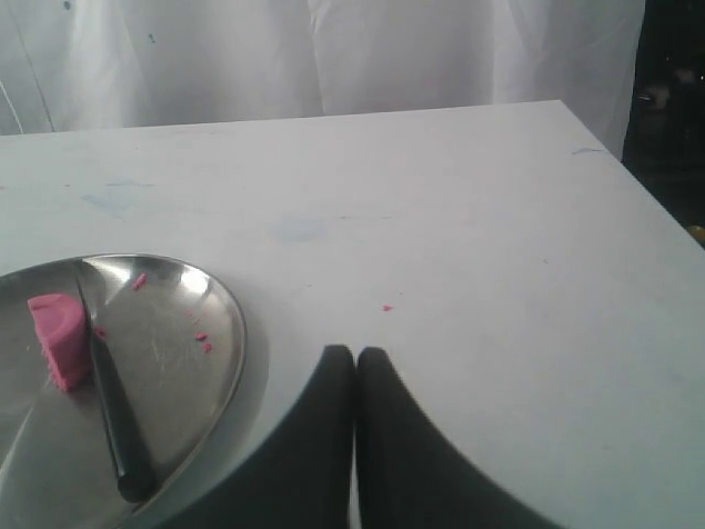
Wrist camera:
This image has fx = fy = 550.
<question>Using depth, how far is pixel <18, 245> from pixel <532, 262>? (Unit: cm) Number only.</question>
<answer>44.7</answer>
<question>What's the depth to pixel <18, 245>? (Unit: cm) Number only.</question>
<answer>49.9</answer>
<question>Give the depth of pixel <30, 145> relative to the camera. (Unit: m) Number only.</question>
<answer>0.698</answer>
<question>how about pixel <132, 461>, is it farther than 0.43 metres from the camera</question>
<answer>nope</answer>
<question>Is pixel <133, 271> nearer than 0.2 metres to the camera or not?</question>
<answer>nope</answer>
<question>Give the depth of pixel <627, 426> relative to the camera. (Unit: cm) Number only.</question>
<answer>29.9</answer>
